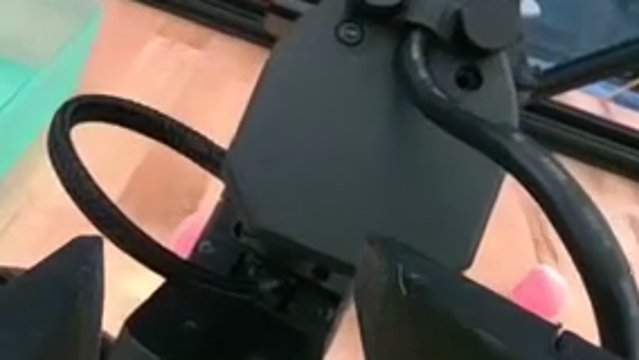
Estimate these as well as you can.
Out of pixel (586, 77) and pixel (561, 14), the one further from the camera is pixel (561, 14).
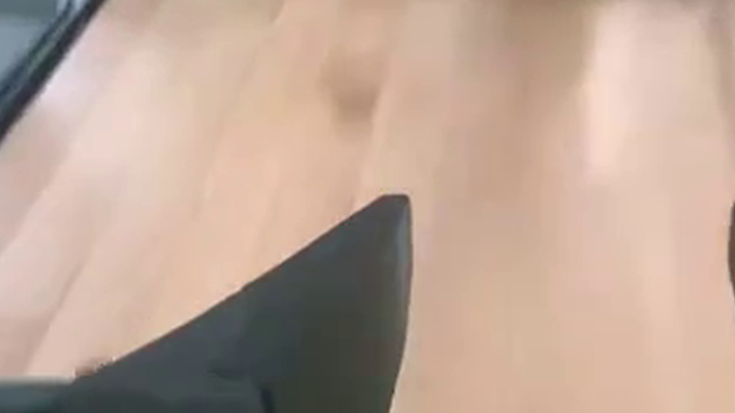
Out of pixel (92, 125) and pixel (146, 306), the one further from the camera is pixel (92, 125).
